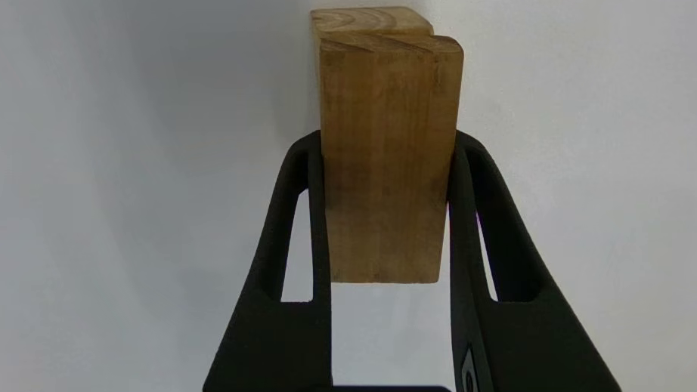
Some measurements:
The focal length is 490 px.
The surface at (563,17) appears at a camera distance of 178 mm.
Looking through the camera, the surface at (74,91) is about 158 mm away.
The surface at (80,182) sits 174 mm from the camera.
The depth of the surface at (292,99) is 172 mm.
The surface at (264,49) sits 162 mm from the camera.
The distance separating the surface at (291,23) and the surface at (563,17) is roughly 100 mm.
